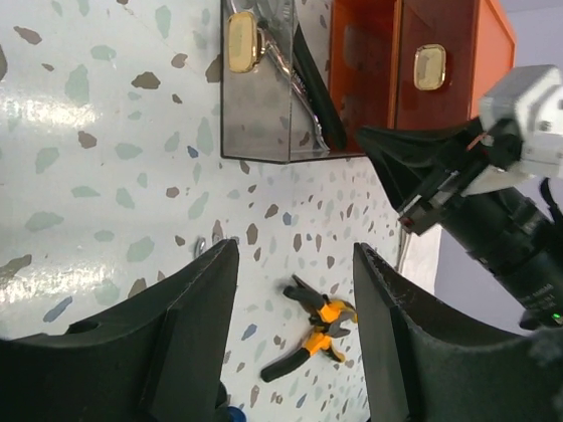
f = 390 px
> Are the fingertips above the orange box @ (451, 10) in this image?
nope
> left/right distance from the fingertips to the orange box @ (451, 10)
right 128 mm
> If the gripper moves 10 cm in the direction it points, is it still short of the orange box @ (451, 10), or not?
yep
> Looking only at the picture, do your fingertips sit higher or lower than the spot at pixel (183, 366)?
higher
